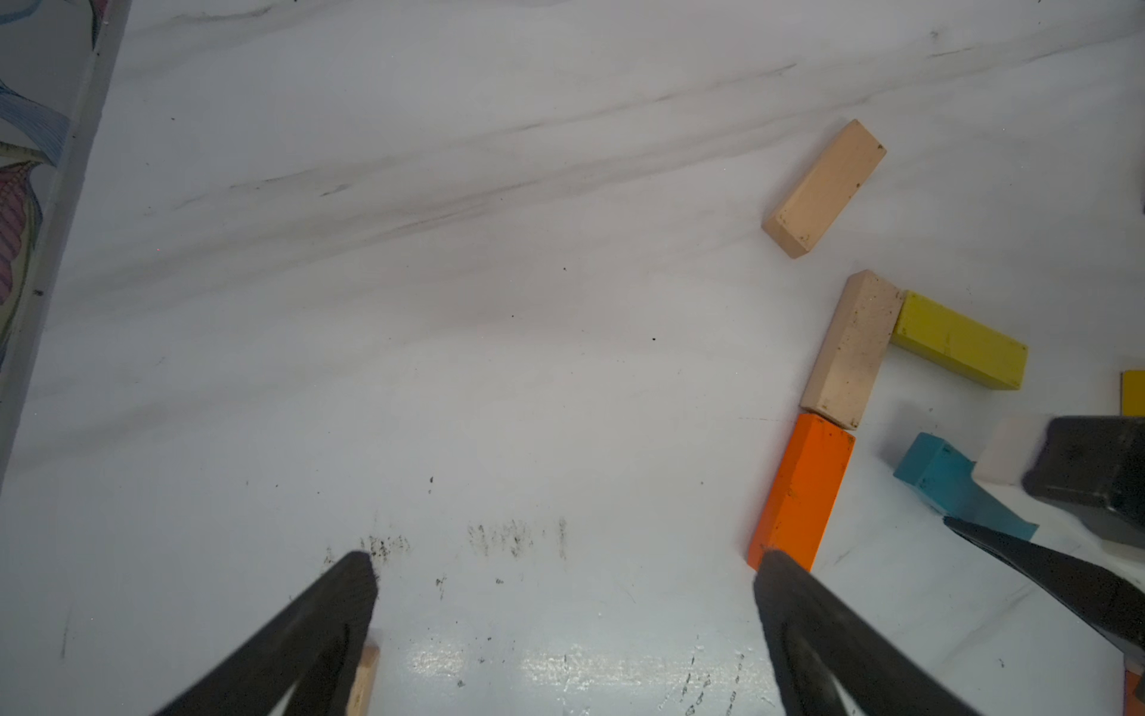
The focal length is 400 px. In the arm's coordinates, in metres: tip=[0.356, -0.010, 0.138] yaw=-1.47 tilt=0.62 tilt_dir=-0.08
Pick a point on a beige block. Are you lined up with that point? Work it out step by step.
Beige block: at (853, 351)
Going straight down, the gripper lands at: (538, 481)
Error right in the picture ~ 0.183 m
Error up in the picture ~ 0.066 m
Picture right, in the arm's axes = (cos(yaw), sin(yaw)) = (cos(-1.47), sin(-1.47)) = (0.101, -0.995)
Picture up, in the arm's axes = (-sin(yaw), cos(yaw)) = (0.995, 0.101)
Move = error right * picture right + error up * picture up = 0.183 * (0.101, -0.995) + 0.066 * (0.995, 0.101) = (0.084, -0.175) m
Target = tip + move = (0.356, -0.010) + (0.084, -0.175) = (0.440, -0.185) m
Distance to move = sqrt(0.084**2 + (-0.175)**2) = 0.194 m
Lined up (within 0.02 m)? 0.194 >= 0.02, so no
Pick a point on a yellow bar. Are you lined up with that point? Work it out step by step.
Yellow bar: at (936, 332)
Going straight down, the gripper lands at: (538, 481)
Error right in the picture ~ 0.241 m
Error up in the picture ~ 0.078 m
Picture right, in the arm's axes = (cos(yaw), sin(yaw)) = (cos(-1.47), sin(-1.47)) = (0.101, -0.995)
Picture up, in the arm's axes = (-sin(yaw), cos(yaw)) = (0.995, 0.101)
Move = error right * picture right + error up * picture up = 0.241 * (0.101, -0.995) + 0.078 * (0.995, 0.101) = (0.102, -0.232) m
Target = tip + move = (0.356, -0.010) + (0.102, -0.232) = (0.458, -0.242) m
Distance to move = sqrt(0.102**2 + (-0.232)**2) = 0.253 m
Lined up (within 0.02 m)? 0.253 >= 0.02, so no
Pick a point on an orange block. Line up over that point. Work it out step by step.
Orange block: at (808, 478)
Going straight down, the gripper lands at: (538, 481)
Error right in the picture ~ 0.150 m
Error up in the picture ~ 0.000 m
Picture right, in the arm's axes = (cos(yaw), sin(yaw)) = (cos(-1.47), sin(-1.47)) = (0.101, -0.995)
Picture up, in the arm's axes = (-sin(yaw), cos(yaw)) = (0.995, 0.101)
Move = error right * picture right + error up * picture up = 0.150 * (0.101, -0.995) + 0.000 * (0.995, 0.101) = (0.015, -0.149) m
Target = tip + move = (0.356, -0.010) + (0.015, -0.149) = (0.371, -0.159) m
Distance to move = sqrt(0.015**2 + (-0.149)**2) = 0.150 m
Lined up before moving (within 0.02 m)? 0.150 >= 0.02, so no
